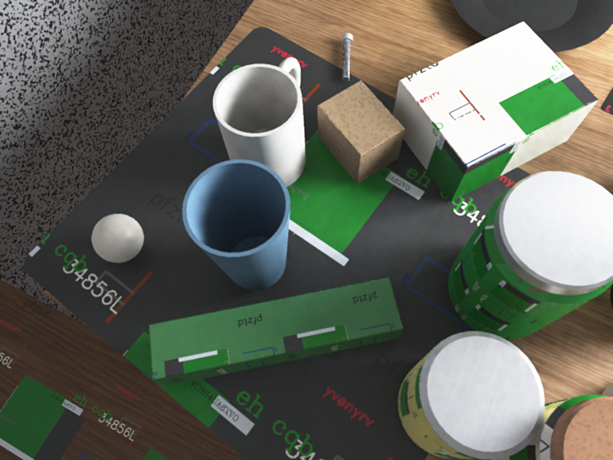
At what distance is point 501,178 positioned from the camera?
48.7 cm

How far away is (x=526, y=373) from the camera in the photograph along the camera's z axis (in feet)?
1.018

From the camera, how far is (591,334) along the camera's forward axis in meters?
0.427

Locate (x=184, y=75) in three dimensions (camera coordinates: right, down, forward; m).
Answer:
(-0.262, -0.331, 1.108)

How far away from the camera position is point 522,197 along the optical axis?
32.6 centimetres

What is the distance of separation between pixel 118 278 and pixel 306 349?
0.185m

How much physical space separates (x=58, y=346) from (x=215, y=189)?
1192 millimetres

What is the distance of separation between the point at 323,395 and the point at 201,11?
906 mm

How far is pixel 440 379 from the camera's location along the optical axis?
311mm

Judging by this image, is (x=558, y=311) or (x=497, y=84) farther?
(x=497, y=84)

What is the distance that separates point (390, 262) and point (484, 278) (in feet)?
0.375

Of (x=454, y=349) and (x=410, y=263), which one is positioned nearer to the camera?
(x=454, y=349)

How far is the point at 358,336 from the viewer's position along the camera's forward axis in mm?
394

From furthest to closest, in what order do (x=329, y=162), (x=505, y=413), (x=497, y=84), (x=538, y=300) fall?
(x=329, y=162), (x=497, y=84), (x=538, y=300), (x=505, y=413)

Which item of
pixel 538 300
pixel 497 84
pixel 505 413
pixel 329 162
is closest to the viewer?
pixel 505 413

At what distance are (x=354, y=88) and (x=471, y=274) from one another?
0.203 meters

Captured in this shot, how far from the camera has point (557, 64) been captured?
456mm

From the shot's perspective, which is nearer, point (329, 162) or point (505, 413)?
point (505, 413)

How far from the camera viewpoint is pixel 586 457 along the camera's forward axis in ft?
0.901

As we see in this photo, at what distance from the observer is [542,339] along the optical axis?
426 millimetres

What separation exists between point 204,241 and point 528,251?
222 millimetres

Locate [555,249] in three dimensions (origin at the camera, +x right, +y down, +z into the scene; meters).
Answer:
(0.150, 0.012, 0.311)

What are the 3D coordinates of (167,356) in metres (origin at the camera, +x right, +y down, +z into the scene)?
(-0.106, 0.096, 0.393)
